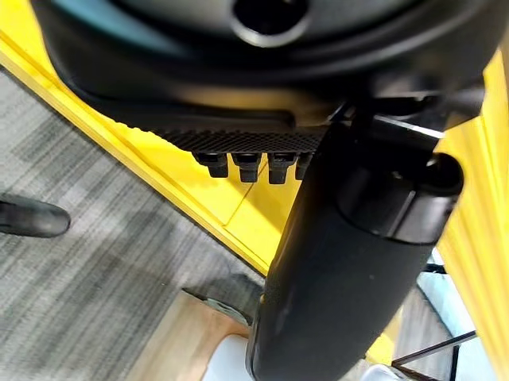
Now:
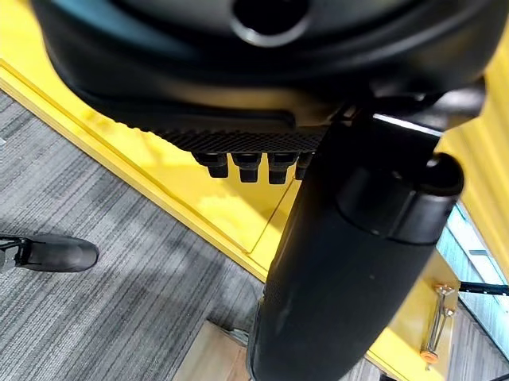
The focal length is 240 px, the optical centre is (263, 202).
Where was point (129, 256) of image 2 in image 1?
[102, 225]
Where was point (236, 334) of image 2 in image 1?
[210, 303]
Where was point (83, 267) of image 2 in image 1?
[54, 233]
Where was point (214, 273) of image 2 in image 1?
[189, 246]
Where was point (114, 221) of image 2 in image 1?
[87, 188]
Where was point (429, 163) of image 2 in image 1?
on the gripper
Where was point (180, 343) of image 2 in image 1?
[154, 310]
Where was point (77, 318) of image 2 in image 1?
[49, 284]
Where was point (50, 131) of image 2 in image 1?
[17, 88]
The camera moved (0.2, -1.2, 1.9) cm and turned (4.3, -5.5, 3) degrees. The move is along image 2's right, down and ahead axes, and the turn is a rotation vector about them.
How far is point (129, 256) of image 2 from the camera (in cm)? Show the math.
Match in image 1: (102, 225)
Lens distortion: small
With the camera's turn undone = (102, 225) rotated by (-4.3, 5.5, -3) degrees = (134, 249)
Disparity in y = 249 - 256 = -7 px, too small to triangulate
Depth ≈ 52.9 cm
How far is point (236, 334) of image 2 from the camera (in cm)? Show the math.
Match in image 1: (210, 303)
Lens distortion: small
With the camera's turn undone = (210, 303) rotated by (-4.3, 5.5, -3) degrees = (238, 325)
Disparity in y = 325 - 334 = -9 px, too small to triangulate
Depth ≈ 51.0 cm
